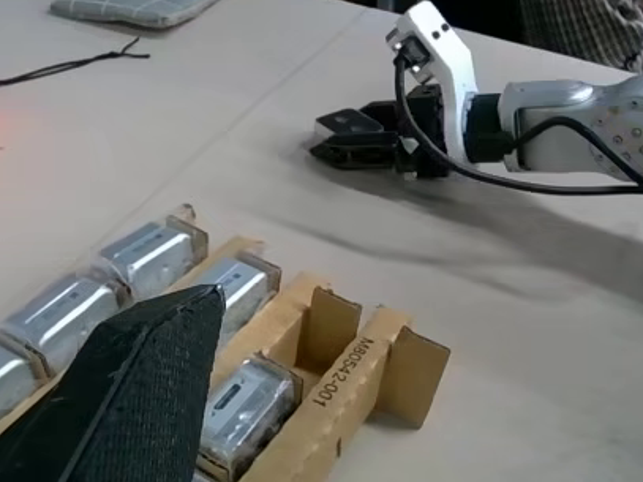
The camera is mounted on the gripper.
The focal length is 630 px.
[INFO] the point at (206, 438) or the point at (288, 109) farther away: point at (288, 109)
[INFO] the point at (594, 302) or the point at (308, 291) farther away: point at (594, 302)
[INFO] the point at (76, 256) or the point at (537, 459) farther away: point at (76, 256)
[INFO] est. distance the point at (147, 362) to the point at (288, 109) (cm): 45
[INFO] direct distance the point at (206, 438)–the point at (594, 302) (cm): 25
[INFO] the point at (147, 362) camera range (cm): 7
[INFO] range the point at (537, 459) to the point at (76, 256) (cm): 26
